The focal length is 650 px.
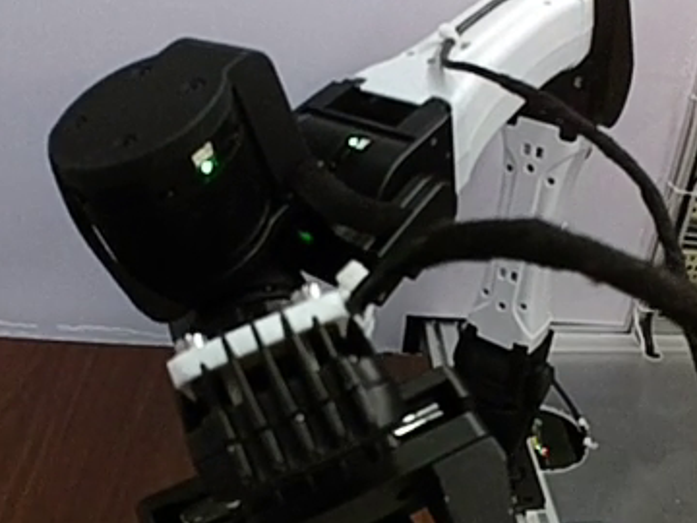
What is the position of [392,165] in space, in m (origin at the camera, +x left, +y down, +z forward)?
(-0.016, -0.037, 0.248)

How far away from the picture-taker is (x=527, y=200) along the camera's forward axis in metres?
0.474

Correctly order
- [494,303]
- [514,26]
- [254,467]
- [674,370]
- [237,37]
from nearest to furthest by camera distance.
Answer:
[254,467] → [514,26] → [494,303] → [237,37] → [674,370]

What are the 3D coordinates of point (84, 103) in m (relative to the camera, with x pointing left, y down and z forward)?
(0.083, -0.049, 0.189)

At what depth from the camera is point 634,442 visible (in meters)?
0.629

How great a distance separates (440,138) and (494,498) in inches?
6.20

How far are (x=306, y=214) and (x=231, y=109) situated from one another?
0.197 ft

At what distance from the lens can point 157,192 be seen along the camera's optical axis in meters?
0.170

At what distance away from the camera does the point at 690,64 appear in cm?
64.9

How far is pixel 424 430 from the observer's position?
16.9 cm

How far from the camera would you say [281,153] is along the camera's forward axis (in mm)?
213

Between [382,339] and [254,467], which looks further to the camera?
[382,339]

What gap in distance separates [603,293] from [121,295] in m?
0.616

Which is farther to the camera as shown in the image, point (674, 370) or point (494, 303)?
point (674, 370)

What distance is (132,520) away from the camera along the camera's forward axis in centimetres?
52.9

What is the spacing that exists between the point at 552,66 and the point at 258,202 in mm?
230

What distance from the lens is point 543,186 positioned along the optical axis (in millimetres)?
464

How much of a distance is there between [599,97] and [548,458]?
0.371m

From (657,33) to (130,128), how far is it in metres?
0.648

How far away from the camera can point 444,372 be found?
177mm

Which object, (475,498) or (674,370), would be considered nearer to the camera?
(475,498)

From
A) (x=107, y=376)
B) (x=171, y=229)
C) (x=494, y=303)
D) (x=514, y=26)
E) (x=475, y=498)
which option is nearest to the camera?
(x=475, y=498)

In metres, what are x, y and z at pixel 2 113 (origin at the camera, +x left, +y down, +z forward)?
(0.406, -0.172, 0.680)
